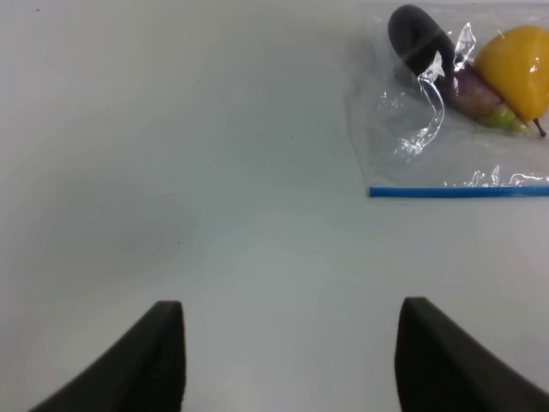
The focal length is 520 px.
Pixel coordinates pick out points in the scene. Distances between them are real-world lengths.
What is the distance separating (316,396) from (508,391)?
257mm

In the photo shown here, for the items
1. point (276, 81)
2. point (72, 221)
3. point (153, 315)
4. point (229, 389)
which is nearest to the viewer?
point (153, 315)

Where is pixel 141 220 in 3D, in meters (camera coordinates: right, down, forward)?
(-0.105, 0.008, 0.398)

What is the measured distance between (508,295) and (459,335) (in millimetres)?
304

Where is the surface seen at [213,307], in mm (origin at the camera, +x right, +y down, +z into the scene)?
(-45, 67, 357)

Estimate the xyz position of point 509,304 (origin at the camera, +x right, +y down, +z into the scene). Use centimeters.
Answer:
(16.3, 6.7, 37.1)

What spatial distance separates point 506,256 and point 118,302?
0.935 feet

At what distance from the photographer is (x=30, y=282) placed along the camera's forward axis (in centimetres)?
36.1

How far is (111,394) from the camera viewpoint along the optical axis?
83 mm

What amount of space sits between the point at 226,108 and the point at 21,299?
0.771 ft

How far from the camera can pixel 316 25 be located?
0.566 metres

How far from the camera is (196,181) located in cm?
42.5

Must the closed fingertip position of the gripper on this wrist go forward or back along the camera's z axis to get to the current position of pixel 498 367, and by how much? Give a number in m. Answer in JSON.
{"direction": "back", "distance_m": 0.033}

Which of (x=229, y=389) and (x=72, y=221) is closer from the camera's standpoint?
(x=229, y=389)

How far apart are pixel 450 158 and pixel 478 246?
92 millimetres

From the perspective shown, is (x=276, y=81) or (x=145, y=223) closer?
(x=145, y=223)

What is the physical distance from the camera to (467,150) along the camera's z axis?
0.464 meters

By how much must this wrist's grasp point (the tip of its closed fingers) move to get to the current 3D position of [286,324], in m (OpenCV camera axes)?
(0.001, 0.047, 0.228)

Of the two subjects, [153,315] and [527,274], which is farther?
[527,274]

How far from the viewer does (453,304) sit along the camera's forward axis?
36.9 centimetres

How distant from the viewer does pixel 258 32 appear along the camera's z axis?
0.554 meters

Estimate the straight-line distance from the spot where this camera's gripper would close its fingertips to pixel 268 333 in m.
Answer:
0.230

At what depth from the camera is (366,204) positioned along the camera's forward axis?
42.0 centimetres

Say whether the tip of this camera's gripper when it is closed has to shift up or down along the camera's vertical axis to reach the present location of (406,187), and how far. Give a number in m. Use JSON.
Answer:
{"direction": "up", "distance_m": 0.048}

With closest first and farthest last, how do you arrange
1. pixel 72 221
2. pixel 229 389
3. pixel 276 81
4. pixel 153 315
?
pixel 153 315, pixel 229 389, pixel 72 221, pixel 276 81

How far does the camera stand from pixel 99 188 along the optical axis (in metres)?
0.415

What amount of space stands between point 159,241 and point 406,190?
0.201 m
